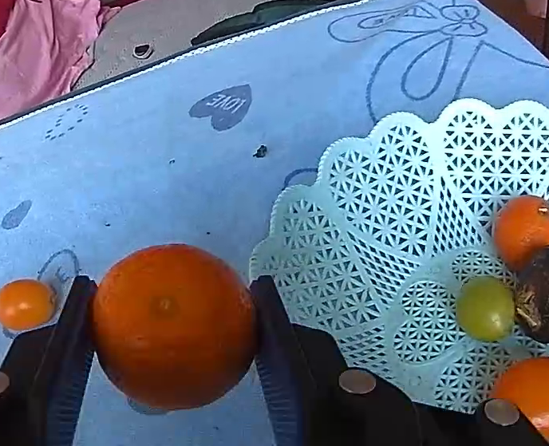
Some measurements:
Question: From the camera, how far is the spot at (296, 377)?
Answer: 8.5 cm.

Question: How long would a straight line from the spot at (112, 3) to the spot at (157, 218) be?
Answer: 291.9 cm.

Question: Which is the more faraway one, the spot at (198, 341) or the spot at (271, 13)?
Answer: The spot at (271, 13).

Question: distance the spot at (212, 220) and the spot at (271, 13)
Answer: 81.4 cm.

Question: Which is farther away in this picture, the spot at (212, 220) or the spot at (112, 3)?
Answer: The spot at (112, 3).

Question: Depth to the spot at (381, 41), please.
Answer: 42.4 cm.

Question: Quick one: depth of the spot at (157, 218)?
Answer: 35.5 cm.

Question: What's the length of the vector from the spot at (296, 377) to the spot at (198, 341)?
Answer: 2.8 cm.

